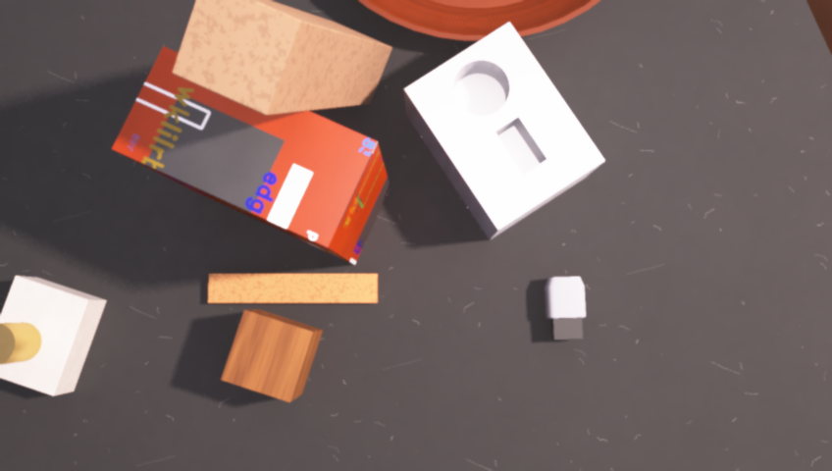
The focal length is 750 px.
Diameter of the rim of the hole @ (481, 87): 34mm
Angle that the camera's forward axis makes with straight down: 6 deg
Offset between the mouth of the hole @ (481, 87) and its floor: 27mm
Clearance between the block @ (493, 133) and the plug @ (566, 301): 42mm
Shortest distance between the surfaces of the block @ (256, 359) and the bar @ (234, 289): 5mm
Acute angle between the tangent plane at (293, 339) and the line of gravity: 90 deg
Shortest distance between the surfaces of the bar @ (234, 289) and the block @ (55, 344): 70mm
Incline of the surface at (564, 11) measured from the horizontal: 40 deg
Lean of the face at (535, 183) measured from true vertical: 90 deg
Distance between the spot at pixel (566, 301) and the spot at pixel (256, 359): 195mm
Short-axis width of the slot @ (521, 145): 17mm
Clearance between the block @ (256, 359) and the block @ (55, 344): 99mm
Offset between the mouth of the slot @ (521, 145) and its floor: 24mm
